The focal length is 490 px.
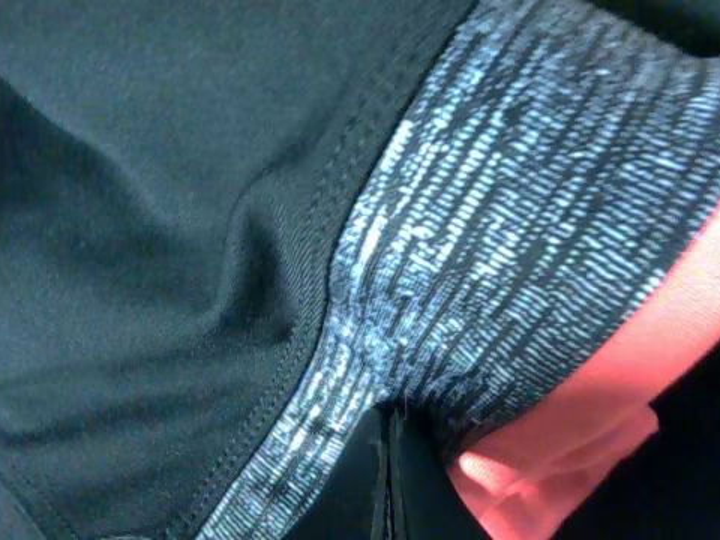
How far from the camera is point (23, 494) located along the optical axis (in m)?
0.140

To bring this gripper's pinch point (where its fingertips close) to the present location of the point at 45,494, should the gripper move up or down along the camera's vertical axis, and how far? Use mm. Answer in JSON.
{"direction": "down", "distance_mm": 27}

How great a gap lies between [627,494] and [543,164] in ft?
0.236

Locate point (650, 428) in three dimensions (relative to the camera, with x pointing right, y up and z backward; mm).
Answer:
(59, -32, -94)

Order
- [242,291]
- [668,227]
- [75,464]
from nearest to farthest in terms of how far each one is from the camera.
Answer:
[668,227], [242,291], [75,464]

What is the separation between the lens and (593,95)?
7.8 centimetres

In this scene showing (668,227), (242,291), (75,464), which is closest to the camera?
(668,227)

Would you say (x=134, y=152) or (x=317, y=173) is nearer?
(x=317, y=173)

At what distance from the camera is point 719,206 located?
74 millimetres

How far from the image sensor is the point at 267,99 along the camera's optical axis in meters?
0.100

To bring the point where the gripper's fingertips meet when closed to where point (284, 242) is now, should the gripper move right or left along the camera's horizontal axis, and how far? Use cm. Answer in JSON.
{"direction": "left", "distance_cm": 2.1}

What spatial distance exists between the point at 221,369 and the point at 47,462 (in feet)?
0.209

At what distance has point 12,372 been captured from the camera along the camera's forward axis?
0.140m

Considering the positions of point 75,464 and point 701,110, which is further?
point 75,464

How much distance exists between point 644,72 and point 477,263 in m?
0.042

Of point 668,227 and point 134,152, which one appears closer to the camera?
point 668,227

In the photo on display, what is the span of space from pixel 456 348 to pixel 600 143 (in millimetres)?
42

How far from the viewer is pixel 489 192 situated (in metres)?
0.080

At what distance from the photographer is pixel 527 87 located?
79 millimetres

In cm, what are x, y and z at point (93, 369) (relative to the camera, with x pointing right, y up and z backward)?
(-6.8, -2.6, -12.9)

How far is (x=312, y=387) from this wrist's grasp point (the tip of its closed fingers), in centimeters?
1.9

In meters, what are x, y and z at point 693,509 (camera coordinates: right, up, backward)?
(0.068, -0.048, -0.094)

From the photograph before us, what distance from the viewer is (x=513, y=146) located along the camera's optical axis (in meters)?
0.079

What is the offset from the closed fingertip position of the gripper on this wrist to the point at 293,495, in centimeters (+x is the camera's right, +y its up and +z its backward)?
(-2.0, -1.3, -0.9)

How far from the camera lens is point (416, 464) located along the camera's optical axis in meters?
0.071

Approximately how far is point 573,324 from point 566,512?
4.6 centimetres

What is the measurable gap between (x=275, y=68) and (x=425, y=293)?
55mm
